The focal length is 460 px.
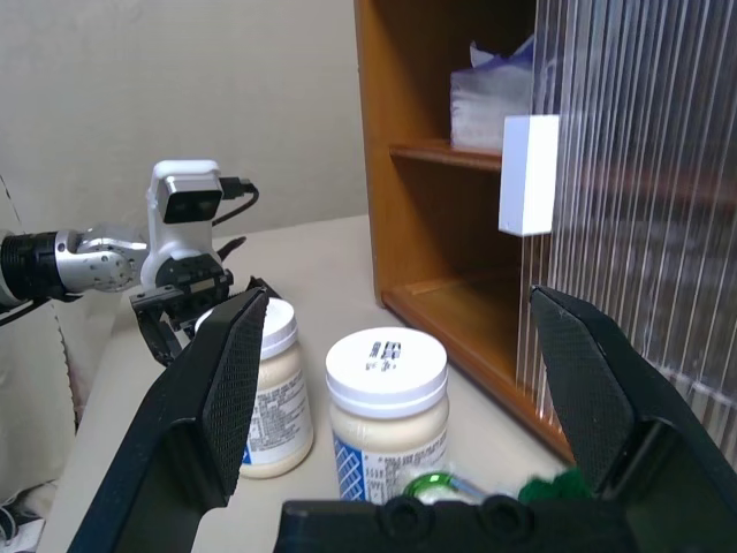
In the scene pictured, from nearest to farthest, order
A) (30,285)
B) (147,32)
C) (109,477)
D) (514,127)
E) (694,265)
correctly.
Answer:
(109,477), (694,265), (514,127), (30,285), (147,32)

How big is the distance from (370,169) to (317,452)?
0.773ft

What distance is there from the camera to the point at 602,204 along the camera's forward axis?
197 mm

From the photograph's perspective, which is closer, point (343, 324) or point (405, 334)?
point (405, 334)

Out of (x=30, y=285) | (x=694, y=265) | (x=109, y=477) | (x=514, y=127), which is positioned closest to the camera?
(x=109, y=477)

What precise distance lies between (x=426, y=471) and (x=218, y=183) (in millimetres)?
241

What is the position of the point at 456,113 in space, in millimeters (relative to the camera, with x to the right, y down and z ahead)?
(71, -120, 326)

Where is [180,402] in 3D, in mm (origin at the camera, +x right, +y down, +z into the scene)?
(-28, 19, 70)

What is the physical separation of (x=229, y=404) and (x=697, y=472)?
0.071m

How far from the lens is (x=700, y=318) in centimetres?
16.8

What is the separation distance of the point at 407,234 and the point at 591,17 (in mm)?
250

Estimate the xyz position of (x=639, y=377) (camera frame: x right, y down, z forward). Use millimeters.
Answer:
(46, 16, 73)

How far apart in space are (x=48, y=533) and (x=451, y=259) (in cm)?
36.1

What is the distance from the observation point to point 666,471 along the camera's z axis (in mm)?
66

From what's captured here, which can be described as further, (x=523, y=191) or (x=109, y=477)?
(x=523, y=191)

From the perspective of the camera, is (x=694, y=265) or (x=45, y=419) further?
(x=45, y=419)

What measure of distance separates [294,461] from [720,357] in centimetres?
21.3

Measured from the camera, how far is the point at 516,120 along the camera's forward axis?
0.687 feet

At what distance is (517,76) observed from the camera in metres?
0.283

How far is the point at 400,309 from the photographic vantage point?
413mm

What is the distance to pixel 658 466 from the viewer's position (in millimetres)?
67

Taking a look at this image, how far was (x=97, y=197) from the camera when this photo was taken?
2.873 feet

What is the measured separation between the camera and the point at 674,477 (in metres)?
0.065
